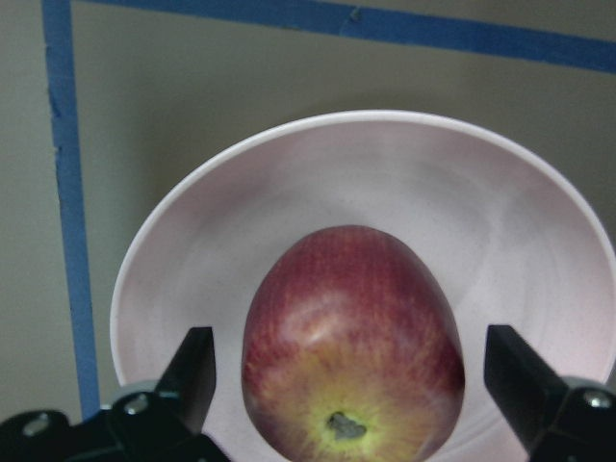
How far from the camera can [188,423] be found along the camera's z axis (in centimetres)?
11.4

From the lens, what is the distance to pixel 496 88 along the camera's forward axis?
16.0 cm

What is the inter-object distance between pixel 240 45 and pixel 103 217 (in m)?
0.087

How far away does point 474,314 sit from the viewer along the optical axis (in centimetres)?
19.3

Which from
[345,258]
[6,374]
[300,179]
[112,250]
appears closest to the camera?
[345,258]

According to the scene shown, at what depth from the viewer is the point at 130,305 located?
0.559 ft

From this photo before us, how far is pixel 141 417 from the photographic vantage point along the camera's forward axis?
9.5 cm

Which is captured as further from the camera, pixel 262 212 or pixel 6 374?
pixel 6 374

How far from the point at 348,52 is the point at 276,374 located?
10.8cm

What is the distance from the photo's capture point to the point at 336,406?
0.124 m

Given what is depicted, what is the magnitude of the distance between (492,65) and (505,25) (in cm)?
1.3

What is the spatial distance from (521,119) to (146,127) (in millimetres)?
137

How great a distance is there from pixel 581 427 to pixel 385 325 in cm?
4.9

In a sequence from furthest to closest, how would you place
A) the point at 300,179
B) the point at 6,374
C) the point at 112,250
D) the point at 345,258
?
1. the point at 6,374
2. the point at 112,250
3. the point at 300,179
4. the point at 345,258

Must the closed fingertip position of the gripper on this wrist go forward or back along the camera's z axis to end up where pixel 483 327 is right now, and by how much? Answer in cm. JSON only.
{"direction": "forward", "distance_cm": 3.6}

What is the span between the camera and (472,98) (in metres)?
0.161

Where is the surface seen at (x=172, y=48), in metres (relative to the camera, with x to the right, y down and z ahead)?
(-0.049, -0.062, 0.155)

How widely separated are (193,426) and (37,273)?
11.8cm

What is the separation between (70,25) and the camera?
0.499 feet

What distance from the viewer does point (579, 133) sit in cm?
16.6

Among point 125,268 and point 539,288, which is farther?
point 539,288

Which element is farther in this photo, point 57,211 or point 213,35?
point 57,211

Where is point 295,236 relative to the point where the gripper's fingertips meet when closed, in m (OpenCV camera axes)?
(-0.019, -0.036, 0.018)

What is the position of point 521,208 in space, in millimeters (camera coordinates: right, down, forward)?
(74, -8, 161)

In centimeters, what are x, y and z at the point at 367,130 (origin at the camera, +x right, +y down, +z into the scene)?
(1.6, -3.2, 14.5)

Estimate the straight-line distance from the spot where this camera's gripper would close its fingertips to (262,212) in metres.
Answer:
0.056

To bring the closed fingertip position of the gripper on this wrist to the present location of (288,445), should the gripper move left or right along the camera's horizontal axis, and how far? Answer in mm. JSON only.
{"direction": "left", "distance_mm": 20}
